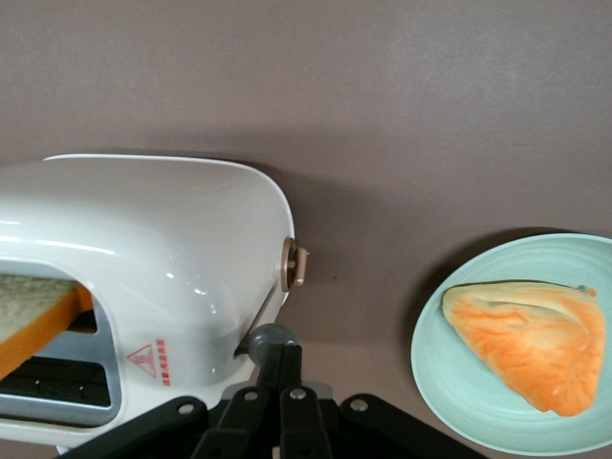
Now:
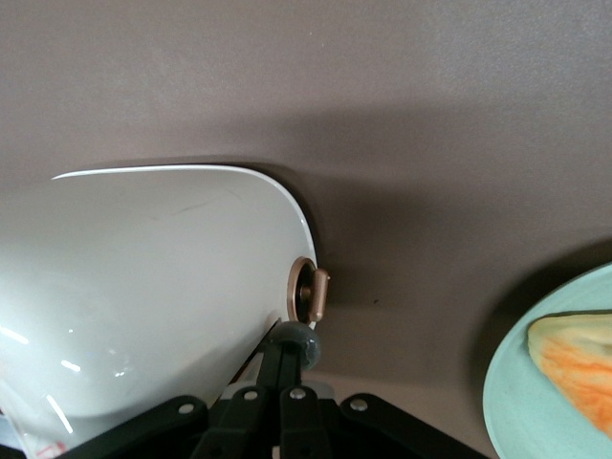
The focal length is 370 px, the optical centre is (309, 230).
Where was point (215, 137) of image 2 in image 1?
[215, 137]
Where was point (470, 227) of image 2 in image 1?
[408, 221]
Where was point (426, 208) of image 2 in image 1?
[379, 206]
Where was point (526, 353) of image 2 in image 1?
[441, 312]
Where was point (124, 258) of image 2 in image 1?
[198, 220]
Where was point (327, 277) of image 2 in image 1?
[307, 253]
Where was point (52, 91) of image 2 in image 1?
[52, 78]
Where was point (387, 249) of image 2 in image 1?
[348, 235]
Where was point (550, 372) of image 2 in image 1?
[456, 323]
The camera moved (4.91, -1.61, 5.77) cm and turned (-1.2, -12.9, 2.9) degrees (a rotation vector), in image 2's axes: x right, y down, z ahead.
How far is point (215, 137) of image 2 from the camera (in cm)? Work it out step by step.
In image 1: (215, 137)
Lens distortion: small
Without the rotation = (215, 137) rotated by (1.2, 12.9, -2.9) degrees = (295, 134)
Shift in x = 295 − 215 = 80 px
Pixels from centre = 295 − 309 = -14 px
Depth = (focal length × move right − pixels from centre × move ahead) / shift = (370 × 4.91 − (-14) × 5.77) / 80 = (1816.7 − (-80.78)) / 80 = 1897.48 / 80 = 23.7 cm
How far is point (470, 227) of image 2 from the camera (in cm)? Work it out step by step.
In image 1: (408, 221)
Lens distortion: small
Without the rotation = (408, 221) rotated by (1.2, 12.9, -2.9) degrees = (504, 204)
Shift in x = 504 − 470 = 34 px
Pixels from centre = 504 − 309 = 195 px
Depth = (focal length × move right − pixels from centre × move ahead) / shift = (370 × 4.91 − 195 × 5.77) / 34 = (1816.7 − 1125.15) / 34 = 691.55 / 34 = 20.3 cm
